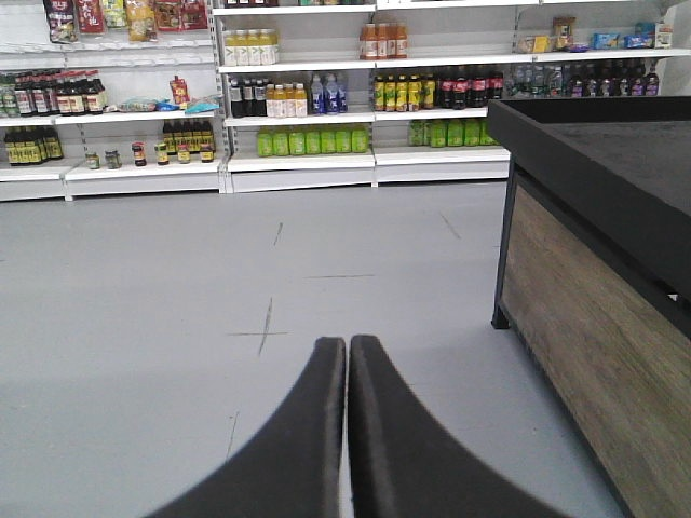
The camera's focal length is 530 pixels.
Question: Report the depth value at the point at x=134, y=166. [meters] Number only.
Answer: 3.257

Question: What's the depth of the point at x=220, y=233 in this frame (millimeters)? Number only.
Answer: 2623

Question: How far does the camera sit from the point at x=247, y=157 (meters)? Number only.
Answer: 3.358

